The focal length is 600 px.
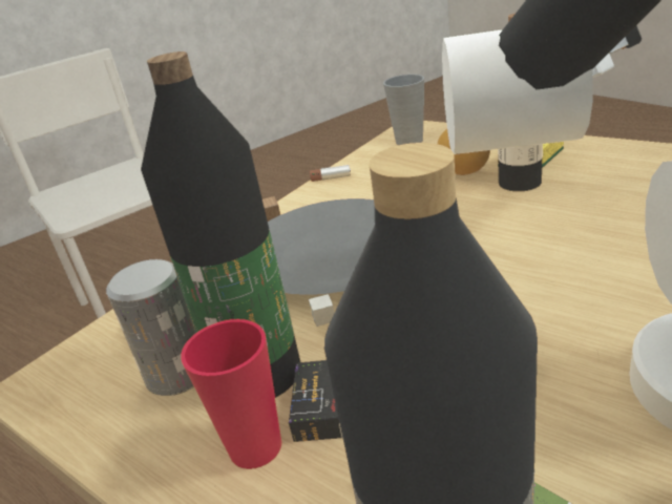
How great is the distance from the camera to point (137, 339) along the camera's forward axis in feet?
1.817

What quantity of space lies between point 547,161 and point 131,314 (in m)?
0.650

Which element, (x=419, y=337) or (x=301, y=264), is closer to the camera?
(x=419, y=337)

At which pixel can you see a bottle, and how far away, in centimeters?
[214,214], 46.5 centimeters

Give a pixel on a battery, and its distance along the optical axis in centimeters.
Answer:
(330, 172), 97.2 centimeters

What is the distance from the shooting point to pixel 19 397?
62.6 cm

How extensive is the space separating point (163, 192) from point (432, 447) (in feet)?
1.016

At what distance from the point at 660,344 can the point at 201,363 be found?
37.9cm

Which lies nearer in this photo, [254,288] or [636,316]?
[254,288]

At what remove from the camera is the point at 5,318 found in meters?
2.283

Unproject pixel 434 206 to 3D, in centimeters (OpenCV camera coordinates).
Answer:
(3.4, -1.6, 20.8)

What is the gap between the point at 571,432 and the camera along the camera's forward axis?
48.3cm

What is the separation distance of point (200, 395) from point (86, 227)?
1.492 meters

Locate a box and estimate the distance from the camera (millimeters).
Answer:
(313, 404), 518 millimeters

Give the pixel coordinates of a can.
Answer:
(153,323)

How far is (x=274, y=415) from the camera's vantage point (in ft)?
1.611

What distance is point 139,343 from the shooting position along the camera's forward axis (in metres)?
0.556

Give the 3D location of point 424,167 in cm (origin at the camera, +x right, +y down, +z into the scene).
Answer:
(3.0, -2.9, 20.6)

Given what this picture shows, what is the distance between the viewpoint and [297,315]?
2.214 ft

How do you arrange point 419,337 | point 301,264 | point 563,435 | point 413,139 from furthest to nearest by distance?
point 413,139 > point 301,264 > point 563,435 > point 419,337

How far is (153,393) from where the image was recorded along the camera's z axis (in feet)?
1.941
